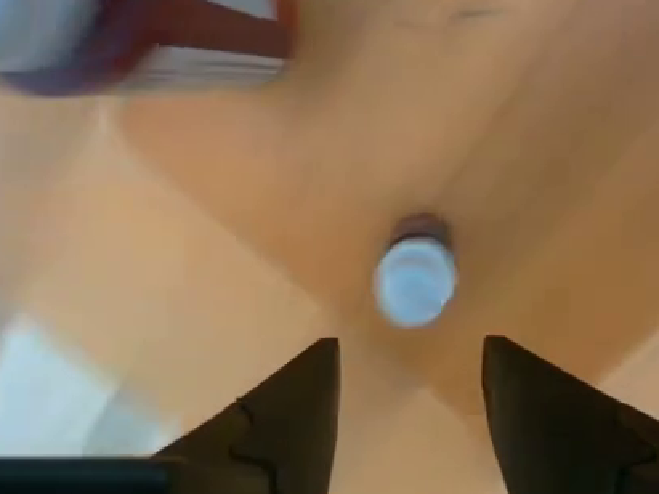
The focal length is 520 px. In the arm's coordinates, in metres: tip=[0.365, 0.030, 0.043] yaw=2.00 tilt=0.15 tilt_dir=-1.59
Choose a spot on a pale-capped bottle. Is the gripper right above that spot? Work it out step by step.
Pale-capped bottle: at (414, 279)
Spot straight below the gripper: (417, 340)
Gap right in the picture ≈ -0.001 m
Gap up in the picture ≈ 0.015 m
Picture right, in the arm's axes = (cos(yaw), sin(yaw)) = (cos(2.00), sin(2.00)) = (-0.416, 0.909)
Picture up, in the arm's axes = (-sin(yaw), cos(yaw)) = (-0.909, -0.416)
Move = gap right × picture right + gap up × picture up = -0.001 × (-0.416, 0.909) + 0.015 × (-0.909, -0.416) = (-0.013, -0.007) m
Target = tip + move = (0.365, 0.030) + (-0.013, -0.007) = (0.352, 0.023) m
Distance to move = √((-0.013)² + (-0.007)²) = 0.015 m
Lined up (within 0.02 m)? 0.015 < 0.02, so yes
